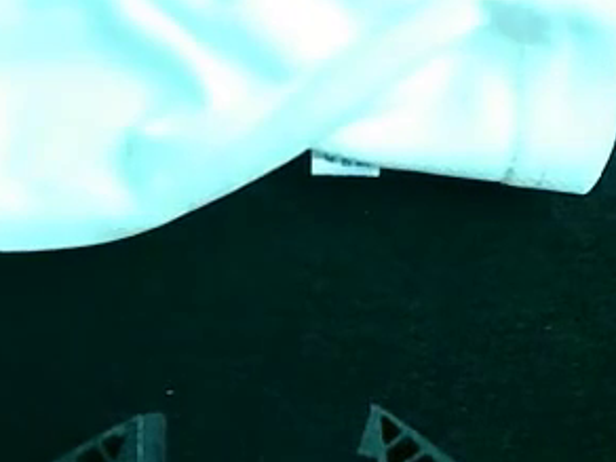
1. Has the white shirt at x=117, y=13 got more than 10 inches of space between it and the camera? Yes or no?
no
2. How far is the spot at pixel x=463, y=138 from me, looking through this camera? Answer in inches.
7.3 inches
3. Which one is closer to the lens, the spot at pixel x=180, y=102 or the spot at pixel x=256, y=332, in this image?
the spot at pixel x=180, y=102
